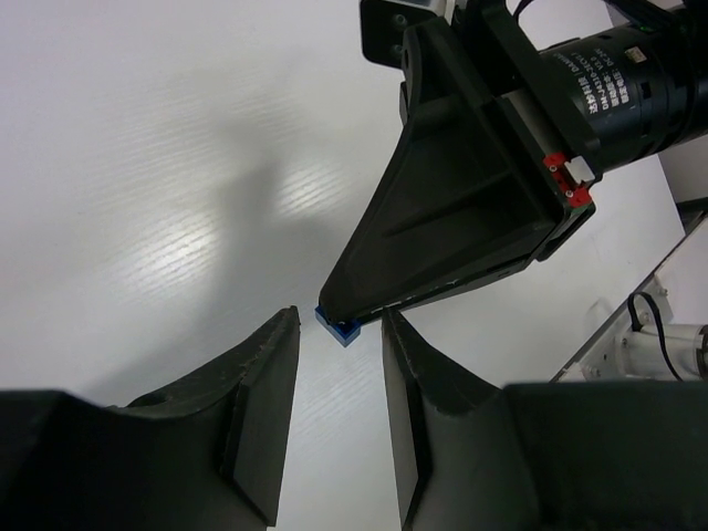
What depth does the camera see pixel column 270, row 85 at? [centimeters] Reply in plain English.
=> Along the camera's viewing axis, pixel column 270, row 85 is 32.2 centimetres out.
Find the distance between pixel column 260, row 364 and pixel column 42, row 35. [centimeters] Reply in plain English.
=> The distance separating pixel column 260, row 364 and pixel column 42, row 35 is roughly 27.6 centimetres.
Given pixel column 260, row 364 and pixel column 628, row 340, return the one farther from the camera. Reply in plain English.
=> Of pixel column 260, row 364 and pixel column 628, row 340, the more remote from the camera is pixel column 628, row 340.
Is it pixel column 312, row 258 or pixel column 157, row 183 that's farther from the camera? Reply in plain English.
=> For pixel column 312, row 258 versus pixel column 157, row 183, the deeper object is pixel column 312, row 258.
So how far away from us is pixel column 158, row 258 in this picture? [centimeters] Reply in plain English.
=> The camera is separated from pixel column 158, row 258 by 27.2 centimetres.
